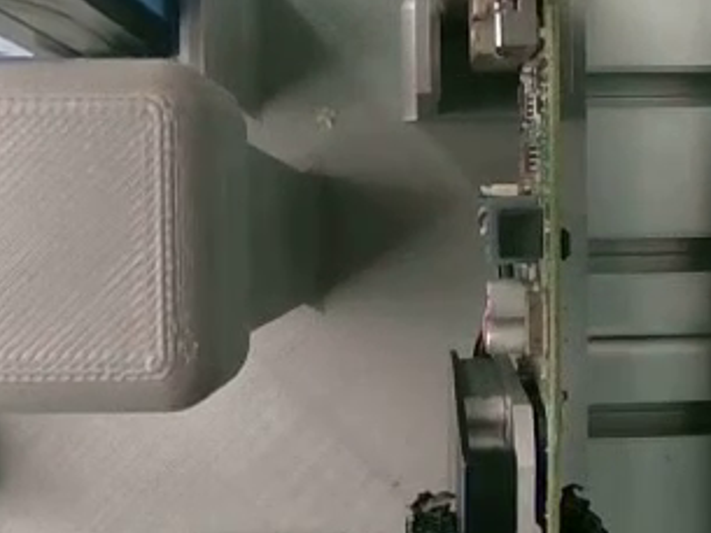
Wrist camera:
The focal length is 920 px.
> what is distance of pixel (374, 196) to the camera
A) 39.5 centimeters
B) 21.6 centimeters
B) 21.6 centimeters
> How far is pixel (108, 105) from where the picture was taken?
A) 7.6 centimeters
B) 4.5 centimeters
A) 7.6 centimeters
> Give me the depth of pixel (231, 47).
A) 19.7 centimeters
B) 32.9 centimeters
A) 19.7 centimeters
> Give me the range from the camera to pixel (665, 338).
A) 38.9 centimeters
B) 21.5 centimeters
B) 21.5 centimeters
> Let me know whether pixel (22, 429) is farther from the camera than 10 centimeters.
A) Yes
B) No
A) Yes
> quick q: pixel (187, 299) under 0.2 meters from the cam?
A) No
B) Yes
B) Yes
